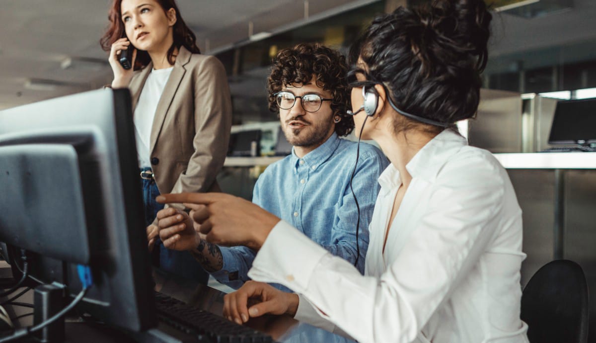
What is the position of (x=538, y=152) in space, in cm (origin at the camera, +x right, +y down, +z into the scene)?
(142, -11, 291)

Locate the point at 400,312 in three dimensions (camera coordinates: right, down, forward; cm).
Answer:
(15, 21, 73)

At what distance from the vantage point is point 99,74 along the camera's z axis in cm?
971

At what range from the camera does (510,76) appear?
6.20 metres

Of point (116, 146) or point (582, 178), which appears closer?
point (116, 146)

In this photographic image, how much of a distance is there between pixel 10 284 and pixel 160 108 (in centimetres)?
75

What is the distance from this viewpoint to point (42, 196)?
646 mm

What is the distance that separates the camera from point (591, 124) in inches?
129

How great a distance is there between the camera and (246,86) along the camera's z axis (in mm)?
8500

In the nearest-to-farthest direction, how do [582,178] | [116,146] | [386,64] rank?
[116,146] < [386,64] < [582,178]

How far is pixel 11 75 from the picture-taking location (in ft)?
32.7

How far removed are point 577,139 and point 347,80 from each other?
9.36 ft

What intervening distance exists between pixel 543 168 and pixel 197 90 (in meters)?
2.36

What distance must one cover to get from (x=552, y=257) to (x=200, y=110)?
98.4 inches

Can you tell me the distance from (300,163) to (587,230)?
2.17 m

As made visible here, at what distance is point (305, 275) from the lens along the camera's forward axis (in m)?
0.76

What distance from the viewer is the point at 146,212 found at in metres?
1.58

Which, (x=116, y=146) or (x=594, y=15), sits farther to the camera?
(x=594, y=15)

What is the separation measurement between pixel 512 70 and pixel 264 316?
241 inches

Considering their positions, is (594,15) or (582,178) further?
(594,15)

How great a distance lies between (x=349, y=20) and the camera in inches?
216

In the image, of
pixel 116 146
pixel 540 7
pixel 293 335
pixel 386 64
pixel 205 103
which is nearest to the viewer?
pixel 116 146

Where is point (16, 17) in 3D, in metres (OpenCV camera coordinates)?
(-3.49, -1.91, 6.10)
